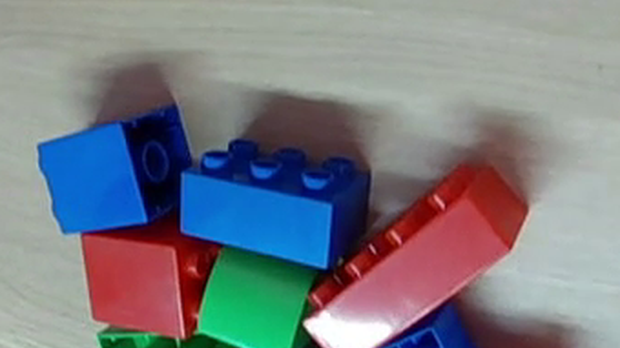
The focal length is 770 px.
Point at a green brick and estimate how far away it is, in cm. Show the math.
Location: (254, 301)
Opposite edges: (204, 290), (301, 318)
Apparent size = sqrt((301 - 204)^2 + (318 - 290)^2) = 101 px
Physical size ≈ 3.1 cm
Depth = focal length * physical size / apparent size = 770 * 3.1 / 101 = 23.6 cm
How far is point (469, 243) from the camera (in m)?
0.189
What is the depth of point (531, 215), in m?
0.212
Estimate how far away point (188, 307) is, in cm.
23.5
